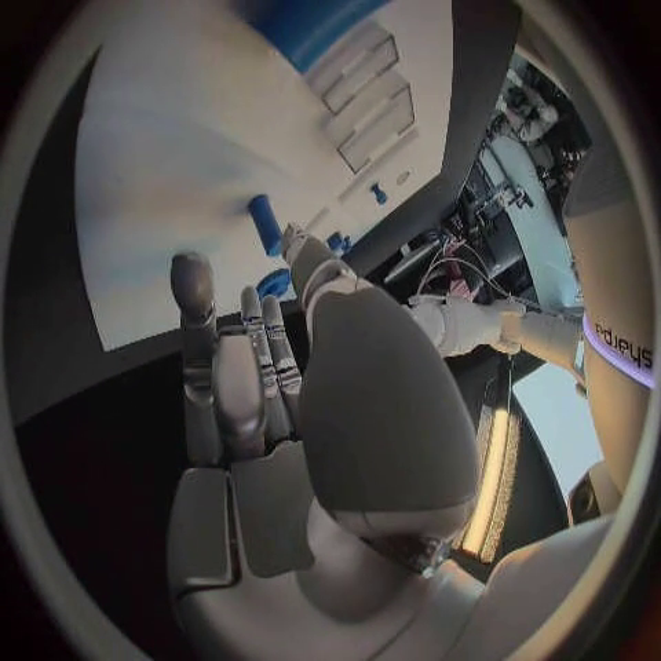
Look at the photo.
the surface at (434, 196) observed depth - 13.7 in
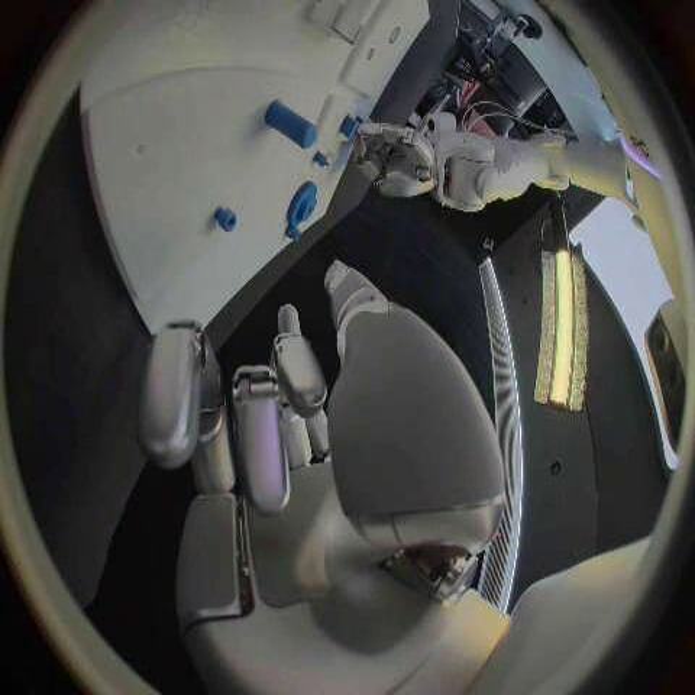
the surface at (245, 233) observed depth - 7.3 in
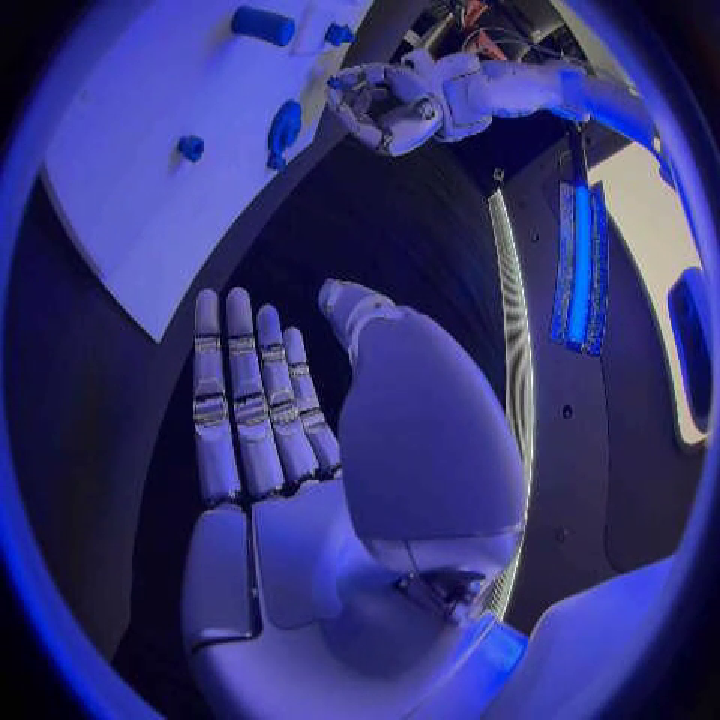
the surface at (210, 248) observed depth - 7.5 in
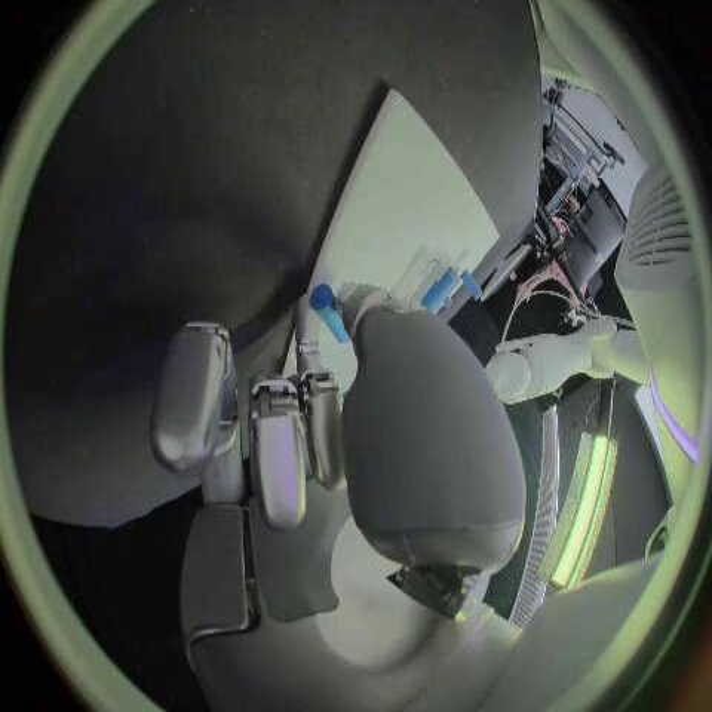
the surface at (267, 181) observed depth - 2.5 in
